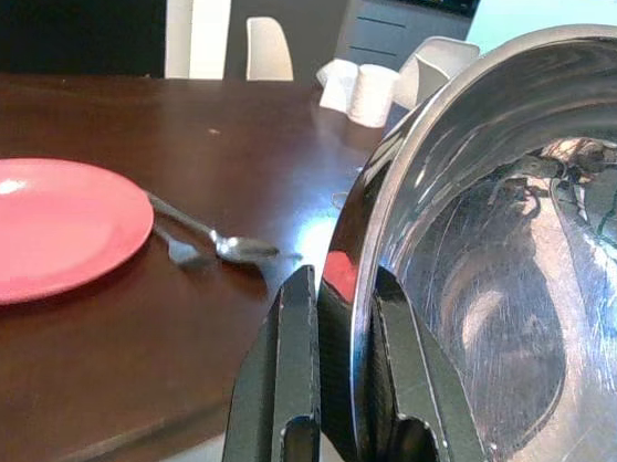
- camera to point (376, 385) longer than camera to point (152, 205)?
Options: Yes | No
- No
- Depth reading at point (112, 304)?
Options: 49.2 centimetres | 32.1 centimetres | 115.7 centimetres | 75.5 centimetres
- 32.1 centimetres
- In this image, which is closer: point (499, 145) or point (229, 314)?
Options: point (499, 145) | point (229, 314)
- point (499, 145)
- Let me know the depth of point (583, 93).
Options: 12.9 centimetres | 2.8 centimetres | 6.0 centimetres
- 12.9 centimetres
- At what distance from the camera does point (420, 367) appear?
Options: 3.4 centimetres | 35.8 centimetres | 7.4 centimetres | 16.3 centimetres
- 7.4 centimetres
